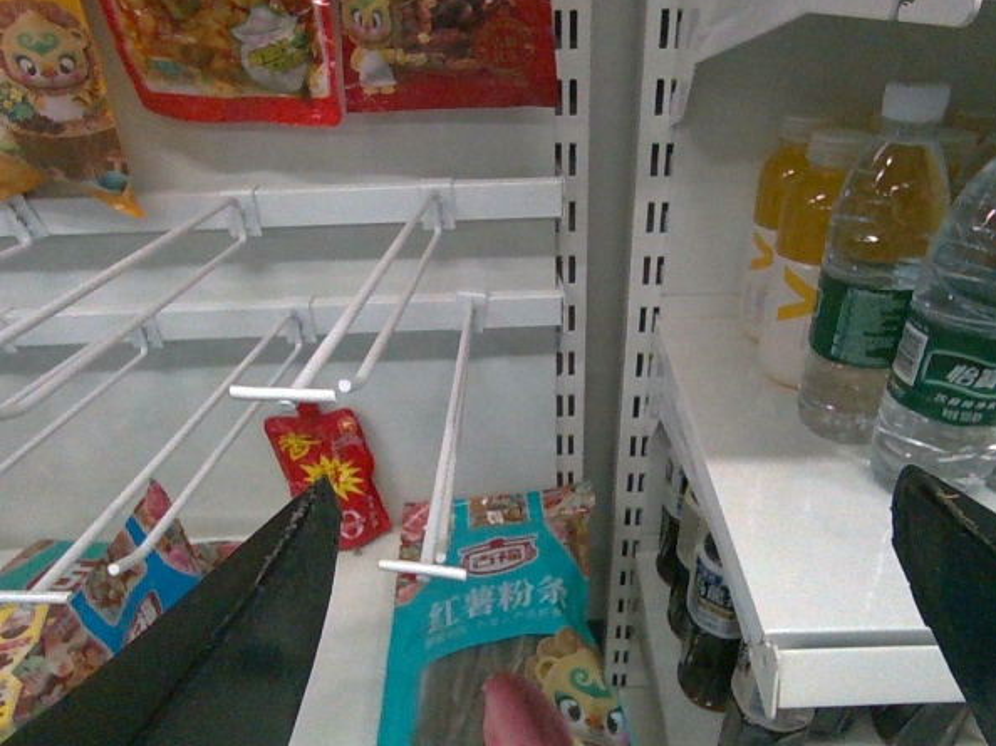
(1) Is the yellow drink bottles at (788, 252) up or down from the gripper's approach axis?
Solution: down
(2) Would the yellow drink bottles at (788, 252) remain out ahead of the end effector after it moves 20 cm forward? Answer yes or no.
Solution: yes
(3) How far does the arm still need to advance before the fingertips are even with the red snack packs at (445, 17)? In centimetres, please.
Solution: 40.5 cm
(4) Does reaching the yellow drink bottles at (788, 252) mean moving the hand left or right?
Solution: right
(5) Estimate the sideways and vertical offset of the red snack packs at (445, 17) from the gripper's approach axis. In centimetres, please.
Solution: left by 7.3 cm; up by 3.8 cm
